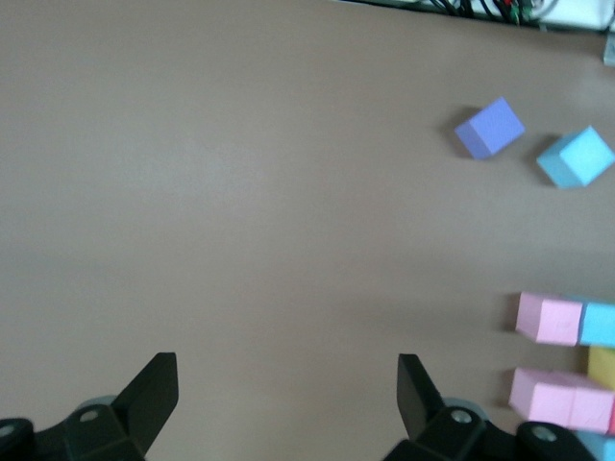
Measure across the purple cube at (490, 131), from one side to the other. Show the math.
Real span ≈ 6.2 cm
Edge pixels: (478, 113), (502, 148)
Span in pixels = √((502 − 478)² + (148 − 113)²) = 42 px
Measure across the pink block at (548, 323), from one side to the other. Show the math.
Real span ≈ 7.4 cm
Edge pixels: (546, 342), (552, 294)
Span in pixels = √((552 − 546)² + (342 − 294)²) = 48 px
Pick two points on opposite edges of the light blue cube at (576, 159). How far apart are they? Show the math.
Real span ≈ 7.8 cm
Edge pixels: (560, 139), (593, 179)
Span in pixels = √((593 − 560)² + (179 − 139)²) = 52 px
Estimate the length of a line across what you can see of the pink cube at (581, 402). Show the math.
Real span ≈ 8.5 cm
Edge pixels: (577, 429), (586, 376)
Span in pixels = √((586 − 577)² + (429 − 376)²) = 54 px
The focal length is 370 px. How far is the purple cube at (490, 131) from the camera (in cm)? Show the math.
Distance from the camera = focal length × real span ÷ span in pixels = 370 × 6.2 ÷ 42 = 54.6 cm
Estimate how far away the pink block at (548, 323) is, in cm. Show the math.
Distance from the camera = focal length × real span ÷ span in pixels = 370 × 7.4 ÷ 48 = 57.0 cm
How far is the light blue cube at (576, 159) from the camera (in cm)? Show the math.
Distance from the camera = focal length × real span ÷ span in pixels = 370 × 7.8 ÷ 52 = 55.5 cm
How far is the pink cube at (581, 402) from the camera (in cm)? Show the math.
Distance from the camera = focal length × real span ÷ span in pixels = 370 × 8.5 ÷ 54 = 58.2 cm
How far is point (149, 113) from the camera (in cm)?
61.0
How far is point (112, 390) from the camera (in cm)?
63.8
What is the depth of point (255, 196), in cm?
61.4
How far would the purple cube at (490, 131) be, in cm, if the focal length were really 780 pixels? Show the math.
Distance from the camera = focal length × real span ÷ span in pixels = 780 × 6.2 ÷ 42 = 115.1 cm
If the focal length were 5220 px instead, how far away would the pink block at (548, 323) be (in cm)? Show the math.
Distance from the camera = focal length × real span ÷ span in pixels = 5220 × 7.4 ÷ 48 = 804.8 cm
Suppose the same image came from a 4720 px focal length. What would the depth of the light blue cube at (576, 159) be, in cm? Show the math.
Distance from the camera = focal length × real span ÷ span in pixels = 4720 × 7.8 ÷ 52 = 708.0 cm
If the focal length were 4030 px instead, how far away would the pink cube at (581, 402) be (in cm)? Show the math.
Distance from the camera = focal length × real span ÷ span in pixels = 4030 × 8.5 ÷ 54 = 634.4 cm
